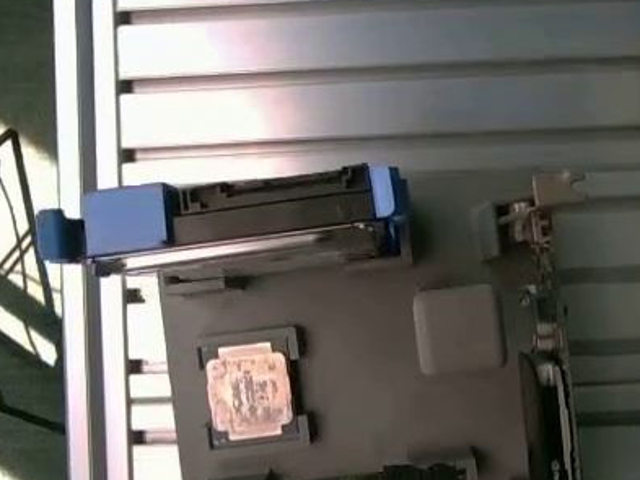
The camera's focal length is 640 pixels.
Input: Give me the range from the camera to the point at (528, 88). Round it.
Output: About 35 cm from the camera.
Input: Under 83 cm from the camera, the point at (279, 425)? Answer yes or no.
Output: Yes.
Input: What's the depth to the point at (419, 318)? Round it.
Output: 21 cm from the camera.
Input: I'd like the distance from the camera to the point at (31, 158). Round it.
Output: About 129 cm.
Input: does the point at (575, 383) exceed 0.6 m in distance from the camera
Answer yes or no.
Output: No.
